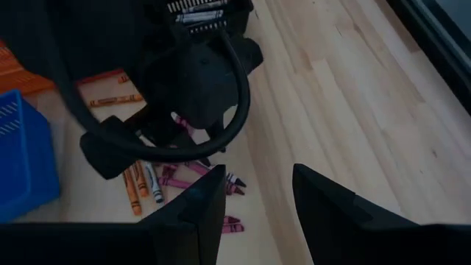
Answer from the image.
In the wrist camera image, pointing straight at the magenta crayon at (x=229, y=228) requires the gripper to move down.
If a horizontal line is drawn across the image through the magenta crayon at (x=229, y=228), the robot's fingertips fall above it.
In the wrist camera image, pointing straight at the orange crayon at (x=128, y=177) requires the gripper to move down.
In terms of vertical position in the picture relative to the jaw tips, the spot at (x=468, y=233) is further down.
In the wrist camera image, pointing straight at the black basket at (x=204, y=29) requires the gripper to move up.
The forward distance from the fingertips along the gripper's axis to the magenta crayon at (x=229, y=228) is 115 mm.
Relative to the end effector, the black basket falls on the left.
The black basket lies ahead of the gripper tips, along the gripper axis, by 272 mm.
